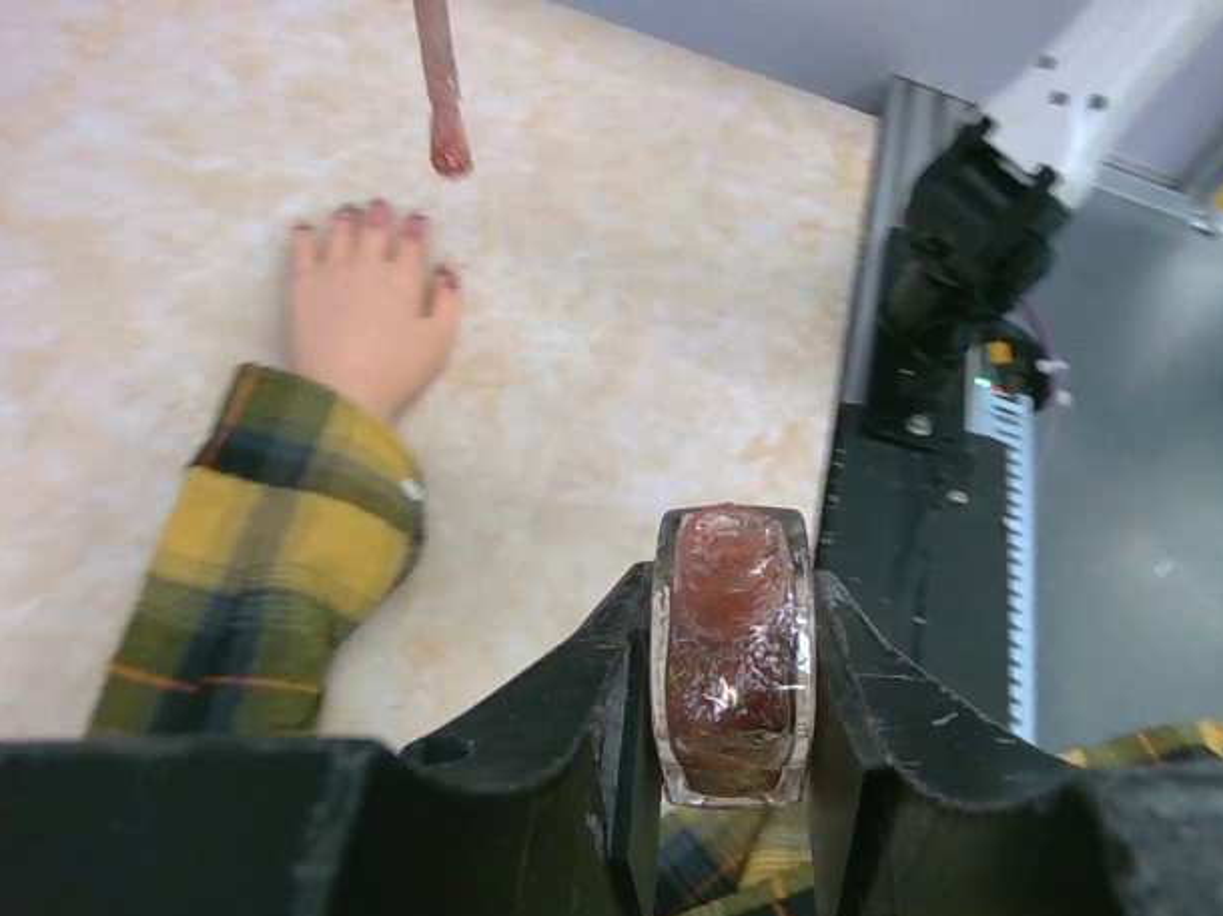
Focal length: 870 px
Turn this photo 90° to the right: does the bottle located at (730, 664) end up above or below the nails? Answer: below
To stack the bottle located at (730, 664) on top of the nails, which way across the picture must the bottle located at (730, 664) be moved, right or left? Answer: left
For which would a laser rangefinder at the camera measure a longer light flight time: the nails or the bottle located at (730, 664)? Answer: the nails
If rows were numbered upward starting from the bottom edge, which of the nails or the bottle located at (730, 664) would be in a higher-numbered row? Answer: the nails
